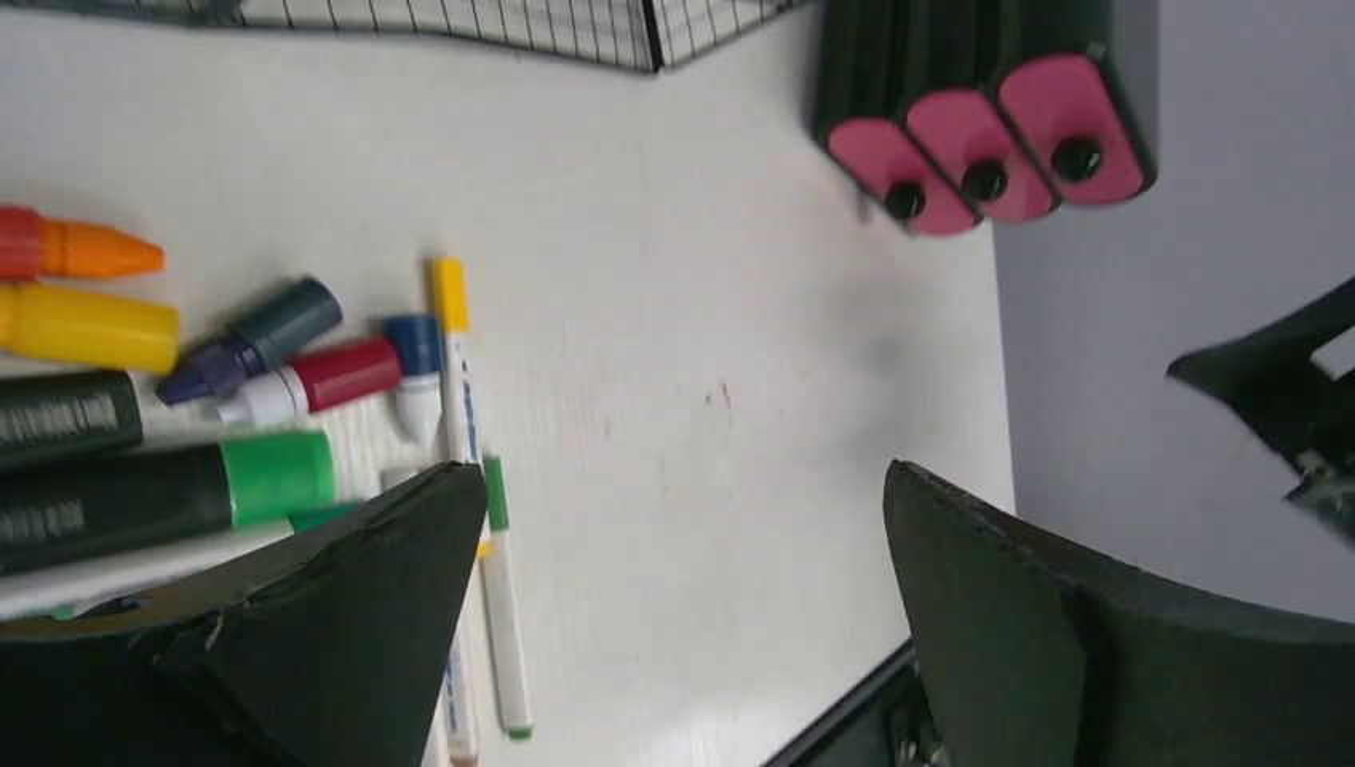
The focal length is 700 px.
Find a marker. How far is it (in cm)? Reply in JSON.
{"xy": [294, 318], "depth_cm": 22.7}
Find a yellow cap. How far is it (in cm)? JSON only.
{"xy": [449, 275], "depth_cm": 27.8}
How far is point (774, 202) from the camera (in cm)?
46.2
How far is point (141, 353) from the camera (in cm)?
19.9
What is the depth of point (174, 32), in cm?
22.0
